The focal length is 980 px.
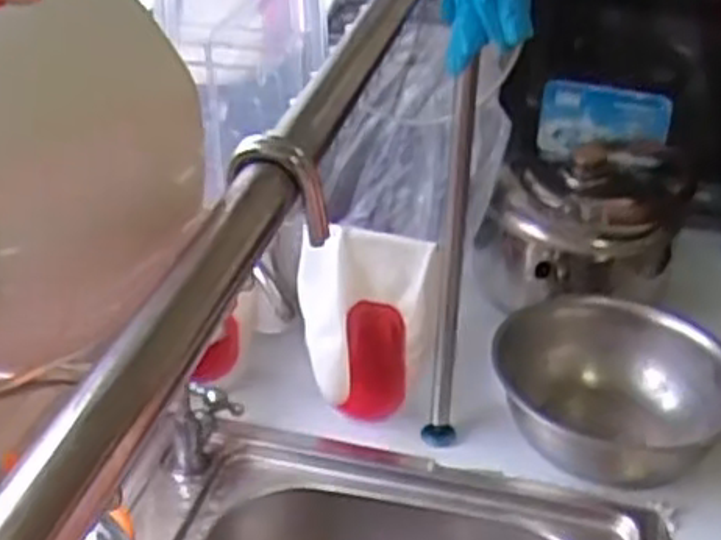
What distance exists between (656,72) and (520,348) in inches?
26.11

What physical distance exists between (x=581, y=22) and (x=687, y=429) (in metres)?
0.640

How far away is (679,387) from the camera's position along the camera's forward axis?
0.829 metres

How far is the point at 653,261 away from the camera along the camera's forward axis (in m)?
0.941

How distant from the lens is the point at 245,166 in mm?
245

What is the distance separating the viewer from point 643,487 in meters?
0.764

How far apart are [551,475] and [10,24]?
64.9 centimetres

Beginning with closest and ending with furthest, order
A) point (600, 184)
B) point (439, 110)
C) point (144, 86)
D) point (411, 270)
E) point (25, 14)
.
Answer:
point (25, 14) < point (144, 86) < point (411, 270) < point (439, 110) < point (600, 184)

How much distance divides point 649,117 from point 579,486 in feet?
1.449

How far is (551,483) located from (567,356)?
139 millimetres

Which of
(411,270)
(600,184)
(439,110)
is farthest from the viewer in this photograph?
(600,184)

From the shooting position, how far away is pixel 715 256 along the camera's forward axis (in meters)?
1.118

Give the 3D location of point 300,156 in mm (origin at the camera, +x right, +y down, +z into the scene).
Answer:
(-15, -29, 250)

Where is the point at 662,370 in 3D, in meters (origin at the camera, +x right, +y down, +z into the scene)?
(0.264, 0.088, 0.846)

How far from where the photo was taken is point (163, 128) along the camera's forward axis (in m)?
0.239

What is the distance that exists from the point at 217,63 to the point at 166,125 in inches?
12.45

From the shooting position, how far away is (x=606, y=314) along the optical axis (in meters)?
0.879

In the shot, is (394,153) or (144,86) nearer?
(144,86)

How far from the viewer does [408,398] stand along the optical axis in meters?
0.825

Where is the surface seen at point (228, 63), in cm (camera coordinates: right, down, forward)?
(-7.3, -11.5, 54.9)

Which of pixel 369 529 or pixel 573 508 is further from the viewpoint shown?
pixel 369 529

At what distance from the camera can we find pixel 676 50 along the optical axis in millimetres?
1343
